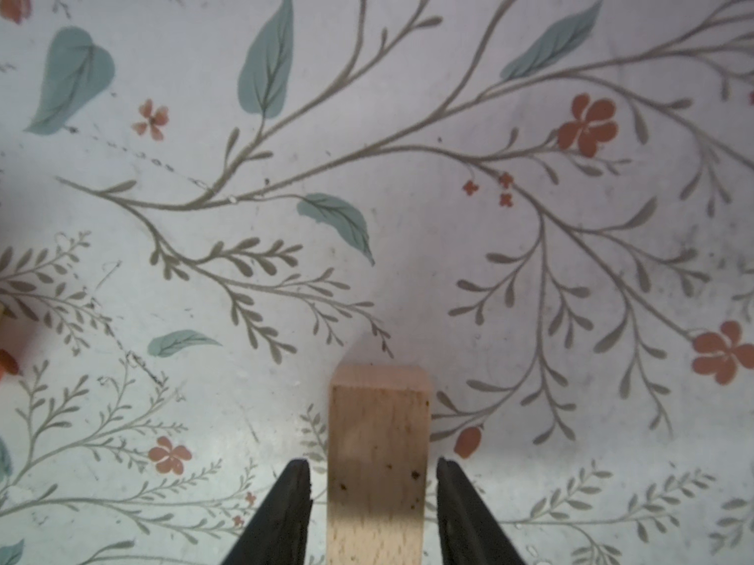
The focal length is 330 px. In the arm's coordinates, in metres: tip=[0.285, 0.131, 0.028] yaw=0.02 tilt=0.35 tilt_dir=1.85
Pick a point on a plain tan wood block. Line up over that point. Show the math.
Plain tan wood block: pixel (378, 438)
Where the gripper would land: (371, 473)
Gap right in the image ≈ 0.002 m
Gap up in the image ≈ 0.011 m
Image right, in the arm's axes = (cos(yaw), sin(yaw)) = (cos(0.02), sin(0.02)) = (1.000, 0.020)
Image up, in the arm's axes = (-sin(yaw), cos(yaw)) = (-0.020, 1.000)
Move = gap right × image right + gap up × image up = 0.002 × (1.000, 0.020) + 0.011 × (-0.020, 1.000) = (0.002, 0.011) m
New position = tip + move = (0.285, 0.131) + (0.002, 0.011) = (0.287, 0.142) m
Distance to move = √(0.002² + 0.011²) = 0.011 m
Lined up before moving (within 0.02 m)? 0.011 < 0.02, so yes
